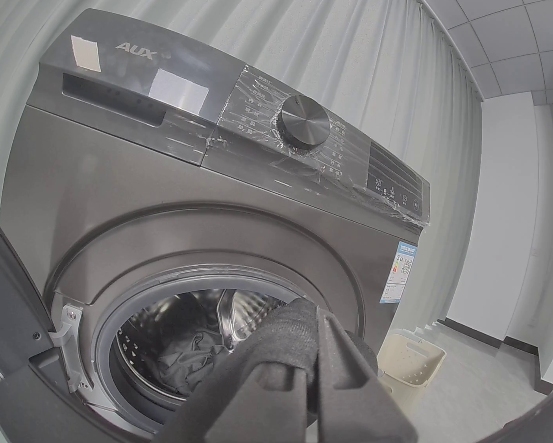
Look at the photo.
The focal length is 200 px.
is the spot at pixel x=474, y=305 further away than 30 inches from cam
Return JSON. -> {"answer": true}
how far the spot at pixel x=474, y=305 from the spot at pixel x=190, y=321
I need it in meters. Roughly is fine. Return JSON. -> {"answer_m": 2.51}
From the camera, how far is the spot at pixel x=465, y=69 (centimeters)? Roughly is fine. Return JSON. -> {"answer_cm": 133}
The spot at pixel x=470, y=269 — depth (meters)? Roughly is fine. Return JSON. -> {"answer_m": 1.57}
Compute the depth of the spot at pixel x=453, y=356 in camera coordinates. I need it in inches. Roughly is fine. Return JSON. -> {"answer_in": 41}
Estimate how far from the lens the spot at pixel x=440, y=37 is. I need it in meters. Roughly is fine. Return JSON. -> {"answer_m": 1.11}
